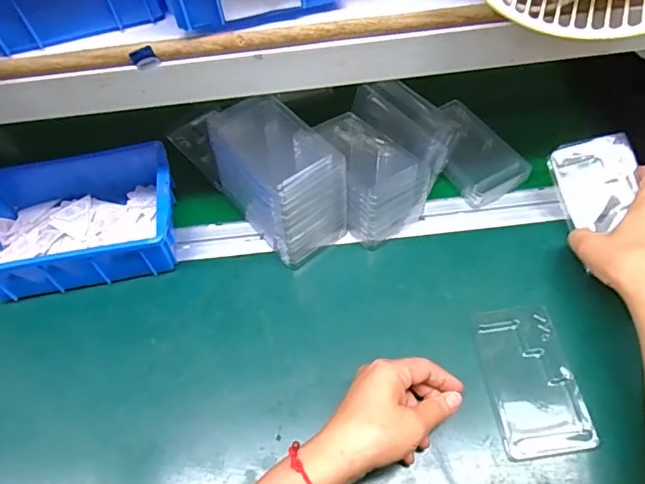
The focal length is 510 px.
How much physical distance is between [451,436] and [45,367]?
0.381m

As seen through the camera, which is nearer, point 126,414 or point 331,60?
point 331,60

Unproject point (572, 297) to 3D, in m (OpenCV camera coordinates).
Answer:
(0.231, 0.052, 0.475)

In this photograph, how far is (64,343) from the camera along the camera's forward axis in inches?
19.11

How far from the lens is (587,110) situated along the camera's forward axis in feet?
1.968

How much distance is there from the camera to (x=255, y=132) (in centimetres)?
49.1

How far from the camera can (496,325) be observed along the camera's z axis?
1.555ft

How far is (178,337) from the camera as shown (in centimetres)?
48.2

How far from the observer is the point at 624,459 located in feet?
1.337

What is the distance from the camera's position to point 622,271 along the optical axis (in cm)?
41.4

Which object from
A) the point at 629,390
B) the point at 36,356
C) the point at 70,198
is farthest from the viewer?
the point at 70,198

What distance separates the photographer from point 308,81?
39.0 cm

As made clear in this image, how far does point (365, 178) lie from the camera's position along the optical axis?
1.752ft

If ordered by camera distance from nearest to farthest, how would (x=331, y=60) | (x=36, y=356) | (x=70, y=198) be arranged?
(x=331, y=60) → (x=36, y=356) → (x=70, y=198)

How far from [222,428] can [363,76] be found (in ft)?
1.047

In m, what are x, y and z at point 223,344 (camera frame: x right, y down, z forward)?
(-0.093, 0.096, 0.474)

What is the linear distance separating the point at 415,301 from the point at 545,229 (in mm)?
152

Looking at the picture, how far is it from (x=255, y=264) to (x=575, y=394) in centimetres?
31.6

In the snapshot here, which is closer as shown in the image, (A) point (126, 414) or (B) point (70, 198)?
(A) point (126, 414)

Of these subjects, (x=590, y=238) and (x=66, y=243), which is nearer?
(x=590, y=238)

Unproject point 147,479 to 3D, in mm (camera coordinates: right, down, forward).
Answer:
(-150, 204, 430)

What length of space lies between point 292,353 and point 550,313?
24.1 cm

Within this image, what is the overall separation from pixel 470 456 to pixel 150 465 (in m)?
0.273
